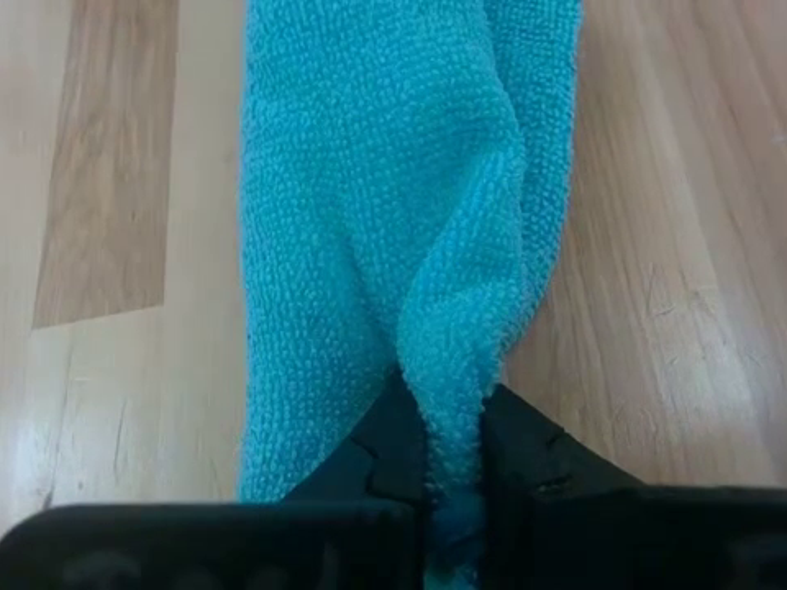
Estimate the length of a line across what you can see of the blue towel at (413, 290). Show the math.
Actual span: about 6.7 cm
Edges: (243, 283), (543, 296)
Span in the image = sqrt((543 - 243)^2 + (296 - 283)^2) = 300 px
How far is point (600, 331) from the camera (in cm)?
12.1
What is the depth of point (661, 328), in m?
0.118
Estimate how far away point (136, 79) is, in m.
0.163
